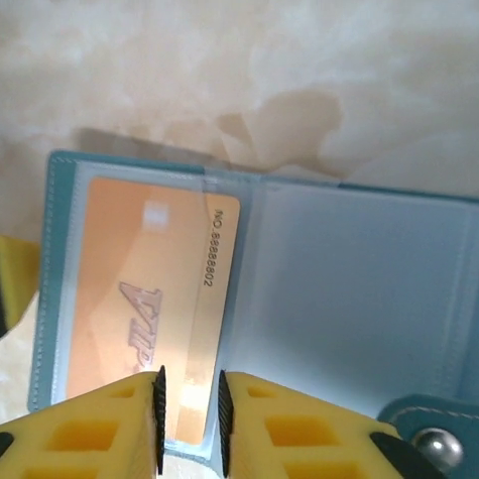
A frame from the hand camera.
1. Do I correct left or right to get aligned with the orange-tan credit card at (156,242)?
Left.
2. to point at the card holder at (369,296) how must the gripper move in left right and up down
5.0 cm to the right and 1.0 cm up.
3. how far forward along the gripper's pointing direction is the card holder at (369,296) relative to the finger tips
2.4 cm.
4. What's the depth to the orange-tan credit card?
13.3 cm.
